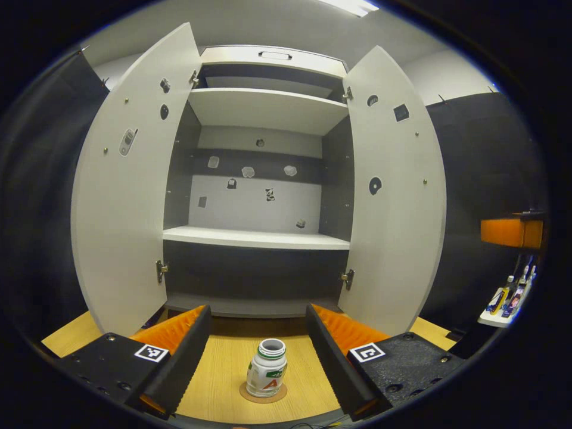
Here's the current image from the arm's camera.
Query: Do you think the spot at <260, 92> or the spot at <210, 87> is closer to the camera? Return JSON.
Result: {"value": "spot at <260, 92>"}
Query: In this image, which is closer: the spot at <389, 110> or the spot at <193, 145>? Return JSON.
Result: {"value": "spot at <389, 110>"}
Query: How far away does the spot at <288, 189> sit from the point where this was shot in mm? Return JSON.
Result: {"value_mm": 718}
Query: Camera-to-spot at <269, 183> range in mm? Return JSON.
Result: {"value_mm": 701}
